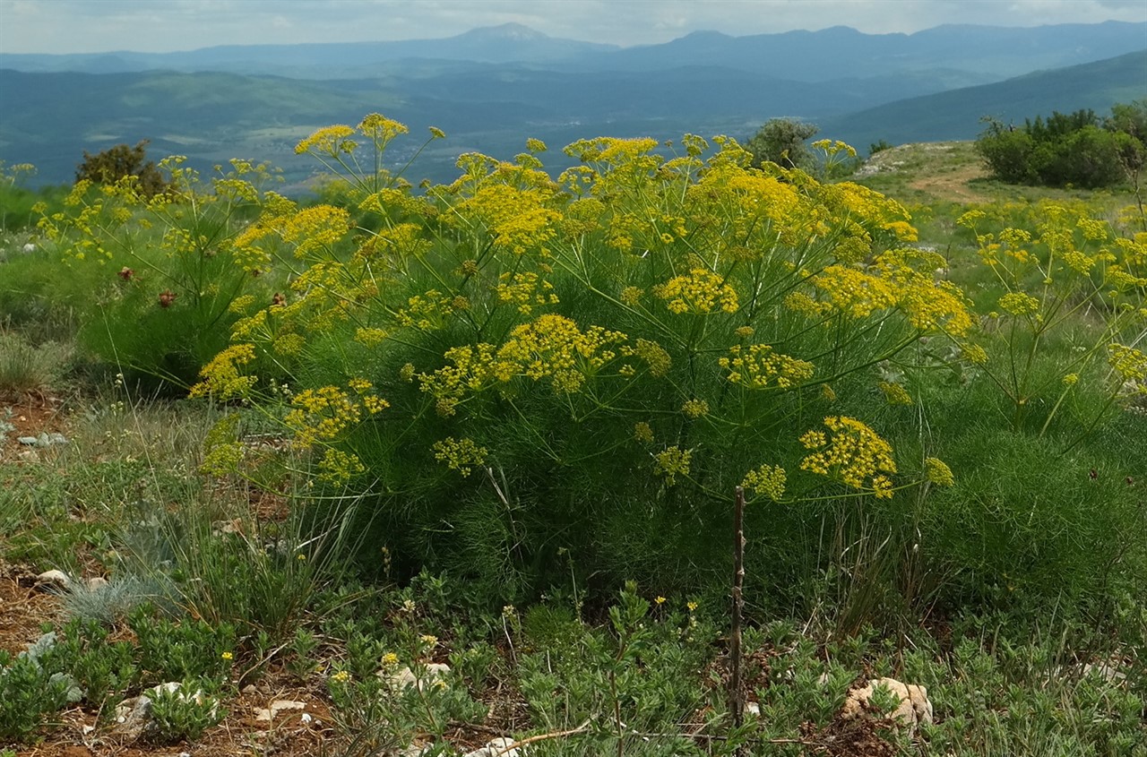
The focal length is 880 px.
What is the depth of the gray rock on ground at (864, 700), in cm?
312.1
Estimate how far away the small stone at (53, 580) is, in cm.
412.5
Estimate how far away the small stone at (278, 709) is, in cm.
320.7
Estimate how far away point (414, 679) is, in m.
3.207
